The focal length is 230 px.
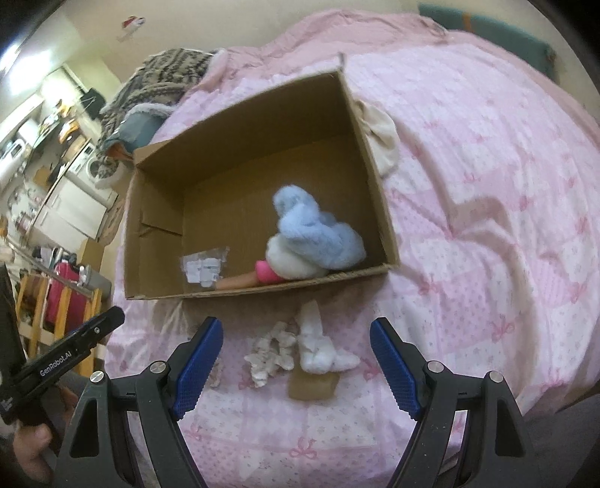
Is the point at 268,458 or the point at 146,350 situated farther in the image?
the point at 146,350

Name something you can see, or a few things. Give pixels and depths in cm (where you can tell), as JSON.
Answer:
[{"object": "clear packet", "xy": [204, 265]}, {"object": "cream cloth", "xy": [381, 145], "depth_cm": 27.4}, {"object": "open cardboard box", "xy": [158, 233], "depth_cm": 27.9}, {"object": "cream scrunchie", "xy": [271, 351], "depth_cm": 20.0}, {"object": "blue-and-white plush toy", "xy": [319, 237], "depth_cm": 18.0}, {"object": "patterned blanket", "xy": [165, 79]}]

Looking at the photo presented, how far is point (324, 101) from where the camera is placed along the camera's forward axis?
19.5 cm

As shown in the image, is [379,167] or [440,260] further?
[379,167]

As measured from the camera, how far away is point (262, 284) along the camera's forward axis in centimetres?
23.4

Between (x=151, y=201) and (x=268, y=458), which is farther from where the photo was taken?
(x=151, y=201)

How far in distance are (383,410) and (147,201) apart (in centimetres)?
35.9

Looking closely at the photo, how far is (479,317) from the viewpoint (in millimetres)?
154

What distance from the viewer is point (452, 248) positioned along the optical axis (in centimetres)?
20.6

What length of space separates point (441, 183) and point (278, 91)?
215mm

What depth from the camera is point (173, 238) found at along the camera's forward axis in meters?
0.30

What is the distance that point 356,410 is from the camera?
0.510 feet

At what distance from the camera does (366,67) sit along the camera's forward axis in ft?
1.49

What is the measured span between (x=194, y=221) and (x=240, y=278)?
0.14 meters

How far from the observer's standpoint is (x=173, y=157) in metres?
0.25

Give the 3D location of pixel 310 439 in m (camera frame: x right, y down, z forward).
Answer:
(0.011, 0.150, 0.151)

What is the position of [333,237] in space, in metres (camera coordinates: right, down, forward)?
(0.029, -0.019, 0.187)

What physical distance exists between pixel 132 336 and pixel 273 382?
273mm
